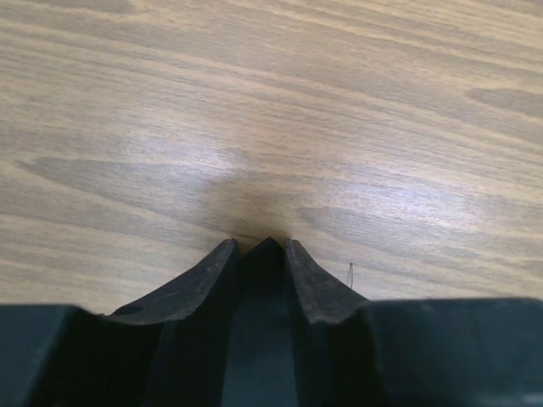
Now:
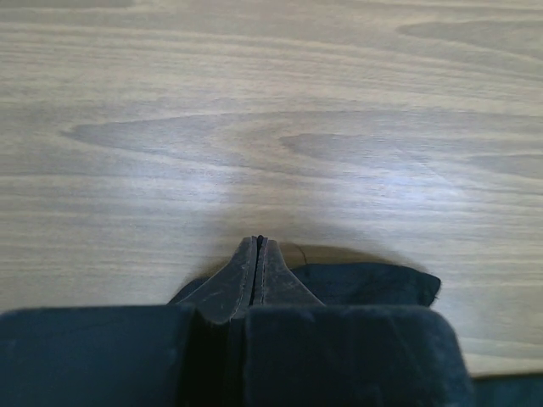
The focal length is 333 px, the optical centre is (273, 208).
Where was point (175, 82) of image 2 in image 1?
[174, 120]
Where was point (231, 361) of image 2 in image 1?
on the gripper
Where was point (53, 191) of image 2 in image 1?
[2, 234]
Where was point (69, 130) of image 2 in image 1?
[31, 161]
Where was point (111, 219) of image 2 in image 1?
[73, 277]
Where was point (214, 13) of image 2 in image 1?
[236, 37]
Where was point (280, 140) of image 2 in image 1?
[297, 211]
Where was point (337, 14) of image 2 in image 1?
[395, 62]
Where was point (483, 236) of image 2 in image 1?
hidden
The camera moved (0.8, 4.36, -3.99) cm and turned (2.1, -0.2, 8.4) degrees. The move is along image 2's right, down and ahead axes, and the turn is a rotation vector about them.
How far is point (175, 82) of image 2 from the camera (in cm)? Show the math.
In image 1: (174, 120)
Lens distortion: small
Corrected for the turn = (174, 120) rotated by (-2.1, 0.2, -8.4) degrees = (165, 148)
Shift in y = 148 − 82 = 66 px
Pixels from centre = 148 − 208 = -60 px
Depth = (focal length × move down − pixels from centre × move ahead) / shift = (333 × 4.36 − (-60) × (-3.99)) / 66 = (1451.88 − 239.4) / 66 = 1212.48 / 66 = 18.4 cm
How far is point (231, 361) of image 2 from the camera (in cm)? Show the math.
In image 1: it moves with the camera, so can't triangulate
Estimated depth ≈ 5.6 cm
